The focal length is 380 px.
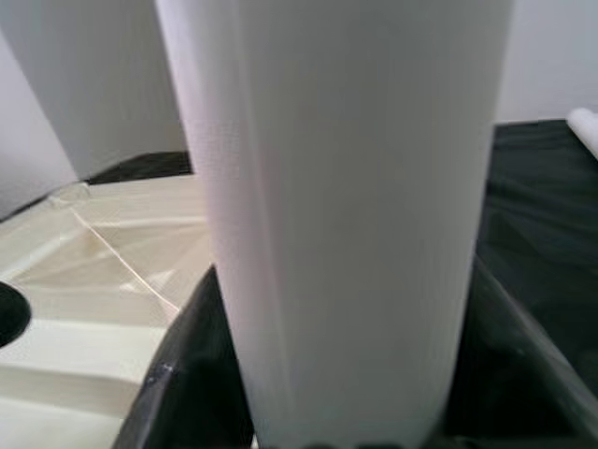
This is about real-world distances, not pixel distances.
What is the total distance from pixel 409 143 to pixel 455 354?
0.112 ft

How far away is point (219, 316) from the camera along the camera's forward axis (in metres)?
0.064

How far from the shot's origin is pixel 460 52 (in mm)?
49

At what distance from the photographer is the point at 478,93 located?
0.053 meters

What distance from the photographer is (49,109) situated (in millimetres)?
875

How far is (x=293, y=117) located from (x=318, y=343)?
3.2 centimetres

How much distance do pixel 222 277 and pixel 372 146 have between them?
0.096ft

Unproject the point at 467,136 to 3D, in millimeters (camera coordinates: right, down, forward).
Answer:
(24, -12, 55)

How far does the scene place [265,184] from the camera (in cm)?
5.4

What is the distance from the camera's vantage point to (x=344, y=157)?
52mm

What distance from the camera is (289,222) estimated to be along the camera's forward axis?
0.181 ft

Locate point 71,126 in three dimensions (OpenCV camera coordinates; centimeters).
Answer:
(-53.7, -21.6, 88.6)

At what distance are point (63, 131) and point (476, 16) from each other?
1.041m

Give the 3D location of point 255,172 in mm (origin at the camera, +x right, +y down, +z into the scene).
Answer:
(-6, -7, 54)

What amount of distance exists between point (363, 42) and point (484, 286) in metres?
0.044

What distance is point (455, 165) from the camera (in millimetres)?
56

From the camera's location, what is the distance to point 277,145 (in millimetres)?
51

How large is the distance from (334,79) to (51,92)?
1.032 metres
